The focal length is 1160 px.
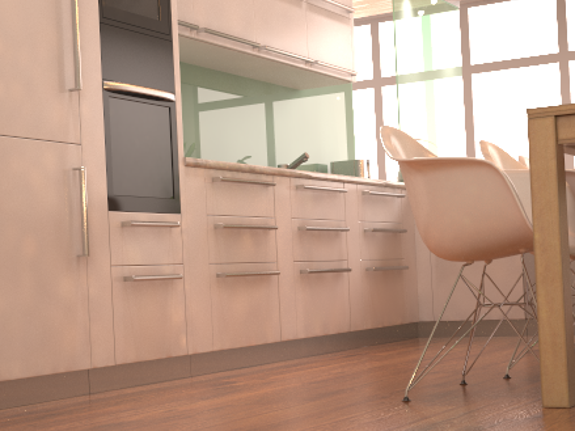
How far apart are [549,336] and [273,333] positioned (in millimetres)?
2301

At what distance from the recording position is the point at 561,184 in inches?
123

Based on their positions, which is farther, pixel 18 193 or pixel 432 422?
pixel 18 193

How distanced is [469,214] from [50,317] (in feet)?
4.99

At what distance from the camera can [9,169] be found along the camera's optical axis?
3853 mm

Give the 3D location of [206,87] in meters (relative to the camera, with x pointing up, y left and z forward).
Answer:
(0.68, 0.43, 6.21)

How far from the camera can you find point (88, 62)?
4.25m

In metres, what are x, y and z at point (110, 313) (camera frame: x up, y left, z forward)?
(-0.36, 0.65, 4.25)

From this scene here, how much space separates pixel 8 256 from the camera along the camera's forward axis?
3.82 meters

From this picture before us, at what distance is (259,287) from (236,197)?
0.43m

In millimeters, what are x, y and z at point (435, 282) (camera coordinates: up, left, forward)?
(-387, -853, 6661)

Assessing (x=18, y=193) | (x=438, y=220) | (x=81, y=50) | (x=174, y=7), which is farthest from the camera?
(x=174, y=7)

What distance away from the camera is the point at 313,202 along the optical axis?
5.68 meters

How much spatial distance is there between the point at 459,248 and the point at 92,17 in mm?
1714

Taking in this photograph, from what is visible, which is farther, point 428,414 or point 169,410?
point 169,410

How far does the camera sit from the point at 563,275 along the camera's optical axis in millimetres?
3099

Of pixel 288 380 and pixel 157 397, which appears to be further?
pixel 288 380

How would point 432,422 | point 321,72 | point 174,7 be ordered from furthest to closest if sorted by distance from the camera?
point 321,72, point 174,7, point 432,422

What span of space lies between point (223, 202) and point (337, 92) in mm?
2748

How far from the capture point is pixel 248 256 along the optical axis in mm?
5119

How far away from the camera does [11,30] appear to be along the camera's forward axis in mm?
3910

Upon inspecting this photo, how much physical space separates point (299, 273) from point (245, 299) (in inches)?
19.8

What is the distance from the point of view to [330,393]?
375 cm
